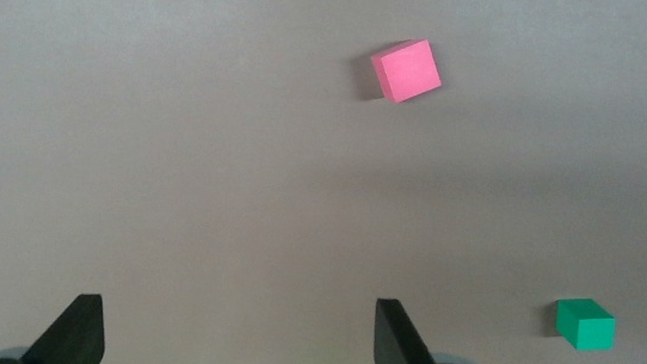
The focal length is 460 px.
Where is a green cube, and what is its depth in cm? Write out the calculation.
Pixel: (587, 326)
Endpoints: (586, 298), (586, 350)
Size in the image = 350 - 298 = 52 px
Real size: about 7.2 cm
Depth = focal length * real size / size in the image = 460 * 7.2 / 52 = 63.7 cm
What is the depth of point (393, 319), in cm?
13.5
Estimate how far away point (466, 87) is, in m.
0.619
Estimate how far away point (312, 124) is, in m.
0.637
